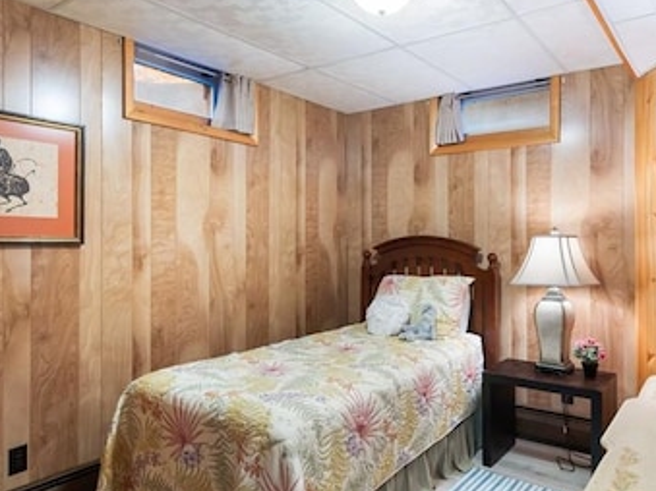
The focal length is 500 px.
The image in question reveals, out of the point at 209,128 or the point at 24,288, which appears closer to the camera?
the point at 24,288

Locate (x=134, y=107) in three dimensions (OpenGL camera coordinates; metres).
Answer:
(-1.04, 0.76, -2.81)

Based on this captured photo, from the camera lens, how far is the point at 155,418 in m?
2.07

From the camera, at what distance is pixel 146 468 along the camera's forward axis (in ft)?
6.89

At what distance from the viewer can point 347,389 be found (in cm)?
210

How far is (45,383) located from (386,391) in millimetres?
1613

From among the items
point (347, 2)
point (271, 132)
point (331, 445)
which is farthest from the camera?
point (271, 132)

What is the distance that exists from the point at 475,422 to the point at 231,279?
1.80 meters

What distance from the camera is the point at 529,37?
8.33 ft

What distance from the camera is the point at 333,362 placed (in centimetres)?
252

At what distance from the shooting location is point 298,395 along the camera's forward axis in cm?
199

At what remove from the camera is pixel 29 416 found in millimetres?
2418

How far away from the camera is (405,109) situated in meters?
3.81

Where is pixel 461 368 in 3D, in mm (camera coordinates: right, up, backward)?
(799, -722, -2850)

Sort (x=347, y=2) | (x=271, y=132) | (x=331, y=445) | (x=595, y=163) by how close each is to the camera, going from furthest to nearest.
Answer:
(x=271, y=132)
(x=595, y=163)
(x=347, y=2)
(x=331, y=445)

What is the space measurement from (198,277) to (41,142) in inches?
43.3

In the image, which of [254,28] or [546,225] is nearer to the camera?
[254,28]

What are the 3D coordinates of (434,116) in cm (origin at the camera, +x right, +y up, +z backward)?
(81, 96, -364)

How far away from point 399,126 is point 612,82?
1.51m

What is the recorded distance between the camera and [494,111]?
3433 millimetres

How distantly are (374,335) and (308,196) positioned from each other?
127cm

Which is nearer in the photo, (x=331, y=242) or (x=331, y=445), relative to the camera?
(x=331, y=445)

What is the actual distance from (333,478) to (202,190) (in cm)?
193
